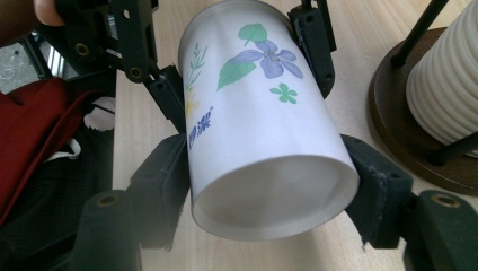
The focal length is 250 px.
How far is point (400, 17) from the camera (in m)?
0.18
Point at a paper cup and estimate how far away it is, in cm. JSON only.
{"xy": [274, 176], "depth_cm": 6.0}
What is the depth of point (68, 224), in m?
0.20
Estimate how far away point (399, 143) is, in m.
0.14
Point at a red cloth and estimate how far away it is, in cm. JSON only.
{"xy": [41, 108], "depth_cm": 22.9}
